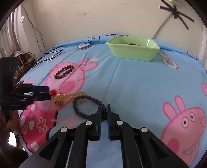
So how far away from us is the green basket seen at (133, 53) in this picture (centimetres)? Round it. -> approx. 21 cm
How far is pixel (104, 138) from where the picture was taken (centimetres)? Round it. -> approx. 10 cm
Compare the depth of pixel (108, 127) and pixel (132, 104). Which is farther? -> pixel (132, 104)
Distance of pixel (159, 99) from the lens (centimetres)? Round it. -> approx. 12 cm
